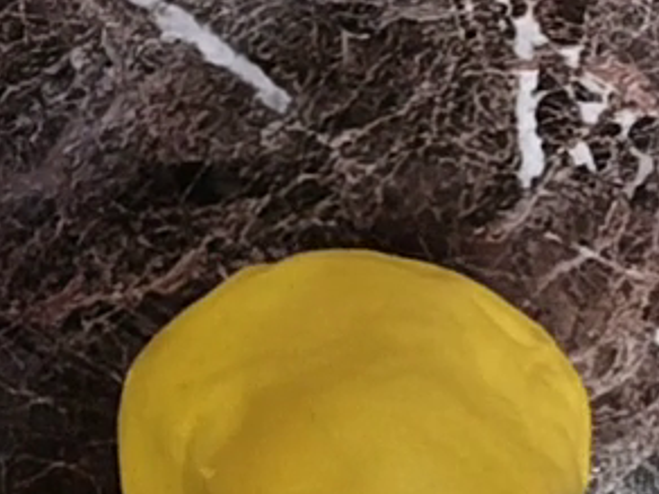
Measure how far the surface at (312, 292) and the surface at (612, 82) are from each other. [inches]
4in.

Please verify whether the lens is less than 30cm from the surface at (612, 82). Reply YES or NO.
YES.

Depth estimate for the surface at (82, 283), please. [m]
0.14m.

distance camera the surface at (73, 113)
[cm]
14cm.

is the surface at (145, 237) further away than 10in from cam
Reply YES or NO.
NO.

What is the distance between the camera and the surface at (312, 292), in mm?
107mm.

